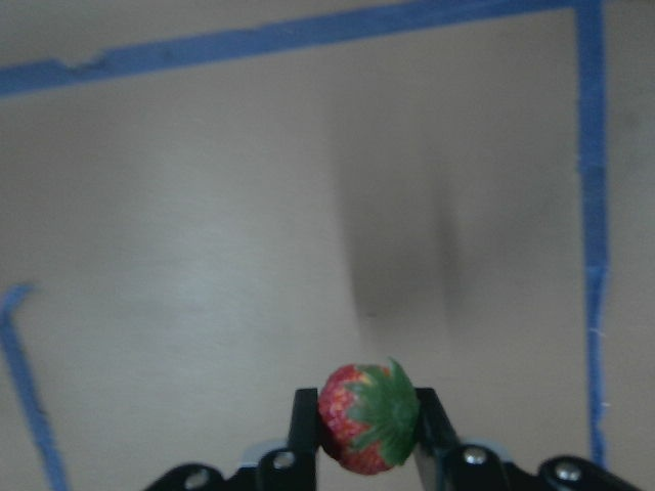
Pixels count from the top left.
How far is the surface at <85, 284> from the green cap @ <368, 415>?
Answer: 5.6 inches
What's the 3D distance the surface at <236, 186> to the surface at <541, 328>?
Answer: 5.7 inches
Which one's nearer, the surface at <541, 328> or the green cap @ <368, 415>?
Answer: The green cap @ <368, 415>
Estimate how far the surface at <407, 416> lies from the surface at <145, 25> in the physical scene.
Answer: 6.7 inches
